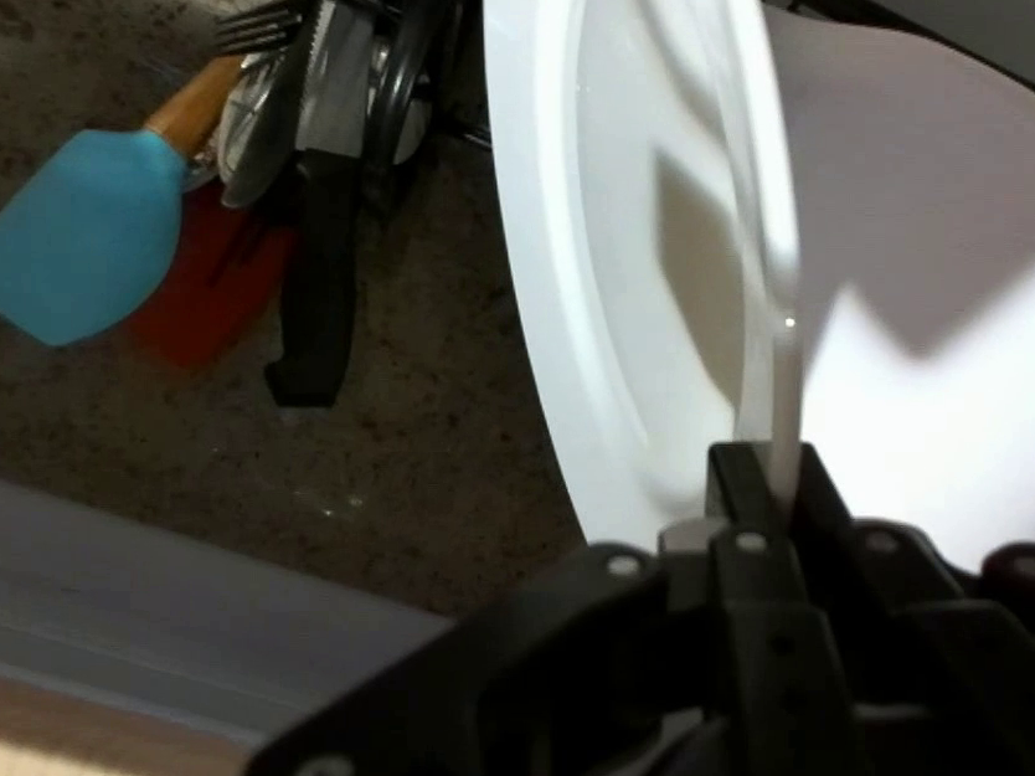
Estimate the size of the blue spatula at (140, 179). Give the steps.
Actual span ≈ 14.5 cm
Edge pixels: (10, 322), (238, 74)
Apparent span = √((238 − 10)² + (322 − 74)²) = 337 px
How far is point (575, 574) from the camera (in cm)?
11.9
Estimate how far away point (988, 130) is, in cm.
26.0
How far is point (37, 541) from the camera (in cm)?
43.9
